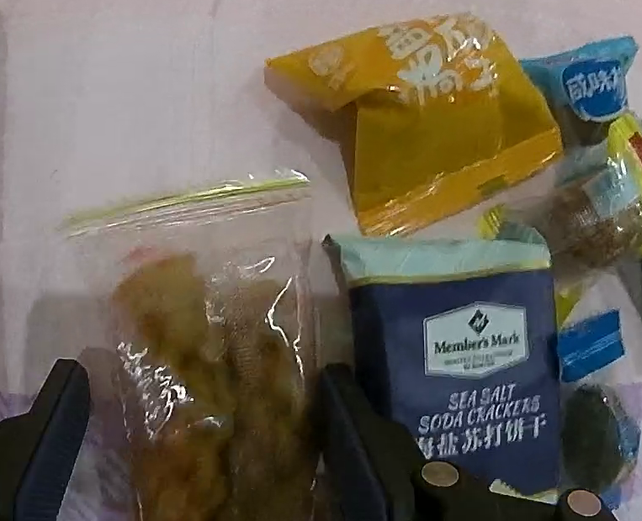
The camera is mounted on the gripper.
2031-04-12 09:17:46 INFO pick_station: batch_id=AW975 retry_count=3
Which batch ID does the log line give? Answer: The batch ID in the log line is AW975.
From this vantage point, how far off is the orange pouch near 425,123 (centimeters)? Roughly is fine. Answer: 13
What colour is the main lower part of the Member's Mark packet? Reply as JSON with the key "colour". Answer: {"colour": "navy blue"}
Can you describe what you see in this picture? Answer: Dark gripper fingers reach in from the bottom around a clear zip-top bag of brownish contents, with several wrapped snack packets to the right on a pale surface.
